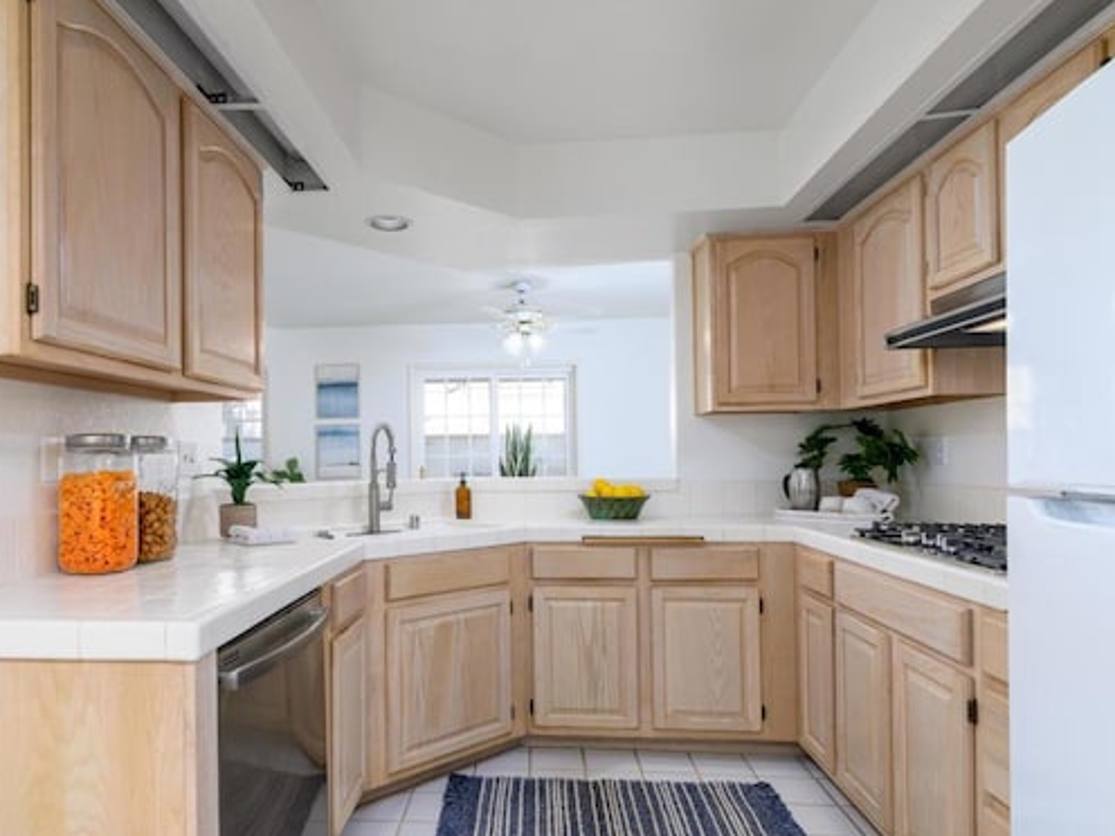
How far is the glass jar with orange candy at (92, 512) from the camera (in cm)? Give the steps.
Opposite edges: (98, 432), (98, 575)
True span ≈ 30.9 cm
Span in pixels = 575 - 432 = 143 px
Focal length ≈ 720 px
Depth = focal length * true span / span in pixels = 720 * 30.9 / 143 = 155.6 cm
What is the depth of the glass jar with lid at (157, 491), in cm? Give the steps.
Opposite edges: (152, 435), (160, 562)
True span ≈ 31.3 cm
Span in pixels = sqrt((160 - 152)^2 + (562 - 435)^2) = 127 px
Depth = focal length * true span / span in pixels = 720 * 31.3 / 127 = 177.4 cm
